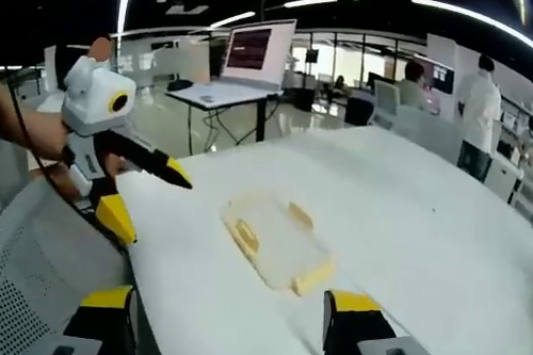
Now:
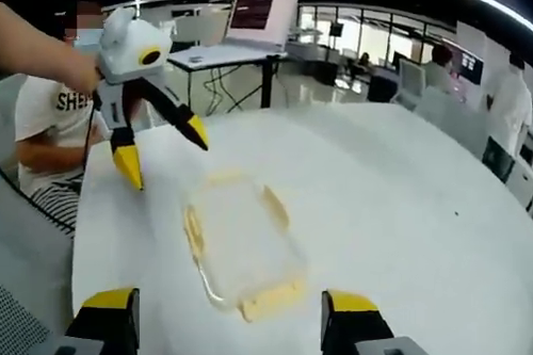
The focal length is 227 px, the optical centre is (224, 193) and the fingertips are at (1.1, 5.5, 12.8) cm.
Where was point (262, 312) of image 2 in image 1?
[307, 289]
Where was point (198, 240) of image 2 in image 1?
[252, 242]
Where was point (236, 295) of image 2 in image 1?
[284, 280]
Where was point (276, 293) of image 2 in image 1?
[314, 277]
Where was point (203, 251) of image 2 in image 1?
[257, 250]
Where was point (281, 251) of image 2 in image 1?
[310, 246]
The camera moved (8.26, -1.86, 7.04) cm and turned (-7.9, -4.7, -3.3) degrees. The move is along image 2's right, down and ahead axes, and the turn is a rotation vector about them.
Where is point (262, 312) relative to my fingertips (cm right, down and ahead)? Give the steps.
In image 1: (307, 289)
Lens distortion: too large to triangulate
Depth by eye ≈ 18.3 cm
Right of the camera ≈ 3.5 cm
Down from the camera ≈ 10.8 cm
Offset = (right, down, depth) - fingertips = (3.5, 10.8, 18.3) - (1.1, 5.5, 12.8) = (2.4, 5.3, 5.5) cm
Would the fingertips close on that exact spot? no
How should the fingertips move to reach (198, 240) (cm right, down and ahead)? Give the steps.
In image 1: (252, 242)
Lens distortion: small
With the camera's turn undone = (252, 242) rotated by (7.9, 4.7, 3.3) degrees = (268, 212)
Shift in x = 268 - 198 = 70 px
Pixels from centre = 268 - 224 = 44 px
Depth = (focal length * move right - pixels from centre * move ahead) / shift = (227 * 8.26 - 44 * 7.04) / 70 = (1875.02 - 309.76) / 70 = 1565.26 / 70 = 22.4 cm
Right of the camera = (x - centre x) * depth / focal length = (198 - 224) * 22.4 / 227 = -2.6 cm
Down from the camera = (y - centre y) * depth / focal length = (240 - 193) * 22.4 / 227 = 4.6 cm
Offset = (right, down, depth) - fingertips = (-2.6, 4.6, 22.4) - (1.1, 5.5, 12.8) = (-3.7, -0.9, 9.6) cm
Would the fingertips close on that exact spot? no
